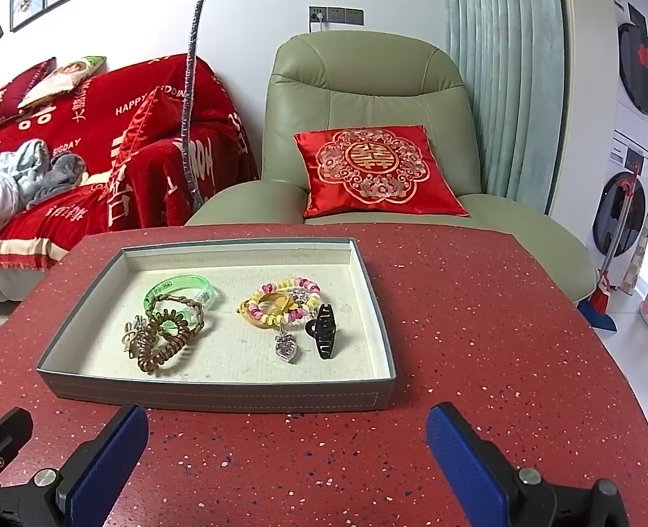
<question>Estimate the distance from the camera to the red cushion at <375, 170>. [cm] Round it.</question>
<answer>83 cm, roughly.</answer>
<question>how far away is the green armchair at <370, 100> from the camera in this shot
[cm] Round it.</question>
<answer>106 cm.</answer>
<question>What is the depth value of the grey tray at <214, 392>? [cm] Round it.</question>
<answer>The grey tray at <214, 392> sits about 20 cm away.</answer>
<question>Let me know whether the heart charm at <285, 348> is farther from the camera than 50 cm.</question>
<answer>no</answer>
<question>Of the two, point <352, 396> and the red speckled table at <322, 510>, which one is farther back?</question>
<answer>My answer is point <352, 396>.</answer>
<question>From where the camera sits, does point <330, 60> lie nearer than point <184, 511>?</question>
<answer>no</answer>
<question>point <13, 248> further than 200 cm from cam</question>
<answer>no</answer>
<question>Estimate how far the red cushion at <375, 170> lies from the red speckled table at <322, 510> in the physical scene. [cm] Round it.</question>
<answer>Best guess: 79 cm.</answer>
